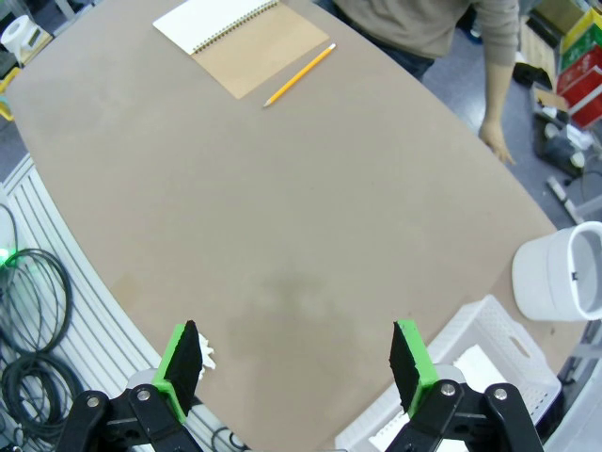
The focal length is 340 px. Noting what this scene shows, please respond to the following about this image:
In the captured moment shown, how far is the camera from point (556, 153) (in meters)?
1.426

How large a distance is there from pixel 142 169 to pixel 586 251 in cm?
70.0

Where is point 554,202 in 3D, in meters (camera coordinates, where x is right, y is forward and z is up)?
(1.334, 1.456, 0.173)

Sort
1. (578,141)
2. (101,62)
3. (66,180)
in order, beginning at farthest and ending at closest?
(578,141) → (101,62) → (66,180)

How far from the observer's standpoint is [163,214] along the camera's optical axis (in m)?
0.468

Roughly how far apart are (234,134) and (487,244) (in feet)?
1.391

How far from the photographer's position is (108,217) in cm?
46.3

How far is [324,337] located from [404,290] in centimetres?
12.9

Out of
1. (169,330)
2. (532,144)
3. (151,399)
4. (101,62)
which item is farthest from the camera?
(532,144)

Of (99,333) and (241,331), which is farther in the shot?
(99,333)

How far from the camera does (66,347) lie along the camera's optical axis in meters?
0.551

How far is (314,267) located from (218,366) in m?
0.189

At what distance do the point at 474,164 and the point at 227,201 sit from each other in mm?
394

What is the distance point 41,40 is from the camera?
117.9 centimetres

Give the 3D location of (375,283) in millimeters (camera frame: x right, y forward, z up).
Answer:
(101, 461, -66)

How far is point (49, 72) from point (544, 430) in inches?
86.57

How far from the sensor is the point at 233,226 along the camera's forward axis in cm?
46.9

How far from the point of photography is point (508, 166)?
1.480m

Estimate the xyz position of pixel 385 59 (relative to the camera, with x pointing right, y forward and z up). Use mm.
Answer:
(146, 535, 309)

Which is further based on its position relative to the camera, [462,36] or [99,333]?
[462,36]

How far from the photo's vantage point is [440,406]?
3.24 inches

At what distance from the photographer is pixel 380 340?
0.446 metres

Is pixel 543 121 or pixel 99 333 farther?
pixel 543 121
